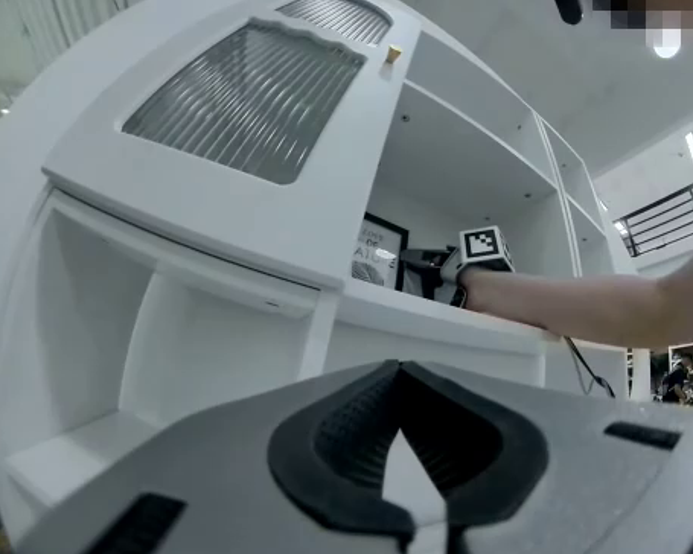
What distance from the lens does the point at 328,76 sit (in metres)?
0.221

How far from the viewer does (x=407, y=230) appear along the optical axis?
483 mm

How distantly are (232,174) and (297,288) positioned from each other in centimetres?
9.9

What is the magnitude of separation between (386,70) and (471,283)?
0.336 metres

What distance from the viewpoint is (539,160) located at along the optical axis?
38.5 centimetres

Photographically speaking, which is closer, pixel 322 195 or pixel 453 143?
pixel 322 195

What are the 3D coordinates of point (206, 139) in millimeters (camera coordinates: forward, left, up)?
(175, 129, 115)

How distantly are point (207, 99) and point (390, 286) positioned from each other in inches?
15.31

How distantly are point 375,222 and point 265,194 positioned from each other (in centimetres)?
32.2

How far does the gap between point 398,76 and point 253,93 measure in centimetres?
19.1

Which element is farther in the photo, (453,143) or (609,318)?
(453,143)

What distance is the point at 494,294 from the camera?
285mm

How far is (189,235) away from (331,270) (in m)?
0.102

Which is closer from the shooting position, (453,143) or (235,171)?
(235,171)

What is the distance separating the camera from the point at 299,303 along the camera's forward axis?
170 millimetres

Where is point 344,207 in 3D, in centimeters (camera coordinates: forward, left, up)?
(17.9, 0.2, 5.5)

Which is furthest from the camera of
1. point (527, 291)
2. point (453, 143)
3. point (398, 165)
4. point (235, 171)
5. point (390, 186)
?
point (390, 186)

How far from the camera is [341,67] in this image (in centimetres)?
23.0

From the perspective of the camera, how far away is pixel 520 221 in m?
0.423

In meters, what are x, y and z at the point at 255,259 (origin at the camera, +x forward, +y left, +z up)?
(0.158, 0.063, 0.011)

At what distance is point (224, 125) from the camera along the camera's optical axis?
18.2cm

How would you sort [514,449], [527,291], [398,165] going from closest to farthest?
[514,449]
[527,291]
[398,165]

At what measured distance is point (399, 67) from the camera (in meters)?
0.248
